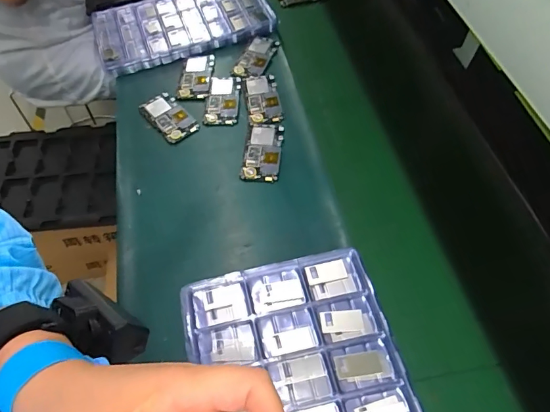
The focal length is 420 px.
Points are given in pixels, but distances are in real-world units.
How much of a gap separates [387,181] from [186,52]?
1.459ft

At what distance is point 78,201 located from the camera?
1.015 m

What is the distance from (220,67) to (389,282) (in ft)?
1.619

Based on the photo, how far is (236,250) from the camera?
633 millimetres

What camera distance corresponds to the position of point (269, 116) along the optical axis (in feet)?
2.453

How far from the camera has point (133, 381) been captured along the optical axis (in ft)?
0.641

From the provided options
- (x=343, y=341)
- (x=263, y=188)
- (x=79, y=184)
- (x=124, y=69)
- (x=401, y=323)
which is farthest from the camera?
(x=79, y=184)

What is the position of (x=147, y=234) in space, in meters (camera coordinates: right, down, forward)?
(-0.198, 0.044, 0.644)

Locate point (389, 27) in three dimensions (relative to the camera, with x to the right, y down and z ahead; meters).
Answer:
(0.218, -0.343, 0.825)

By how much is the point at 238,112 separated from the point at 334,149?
18.0cm

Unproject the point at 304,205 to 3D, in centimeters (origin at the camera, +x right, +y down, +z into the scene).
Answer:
(4.6, -0.2, 67.5)

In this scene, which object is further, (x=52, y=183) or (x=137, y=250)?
(x=52, y=183)

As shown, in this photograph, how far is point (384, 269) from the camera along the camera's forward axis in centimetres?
65.8

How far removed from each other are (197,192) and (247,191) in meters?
0.081

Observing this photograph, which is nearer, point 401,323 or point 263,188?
point 401,323

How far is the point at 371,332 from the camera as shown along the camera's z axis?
43.5 centimetres

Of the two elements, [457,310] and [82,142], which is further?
[82,142]

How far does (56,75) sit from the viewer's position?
38.64 inches

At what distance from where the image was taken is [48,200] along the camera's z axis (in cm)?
102.7

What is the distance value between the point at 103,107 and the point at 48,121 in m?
0.224

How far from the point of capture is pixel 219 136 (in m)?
0.733

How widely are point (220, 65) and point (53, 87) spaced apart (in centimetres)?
49.3

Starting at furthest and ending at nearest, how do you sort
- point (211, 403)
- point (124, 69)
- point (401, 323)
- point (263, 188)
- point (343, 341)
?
point (124, 69) → point (263, 188) → point (401, 323) → point (343, 341) → point (211, 403)
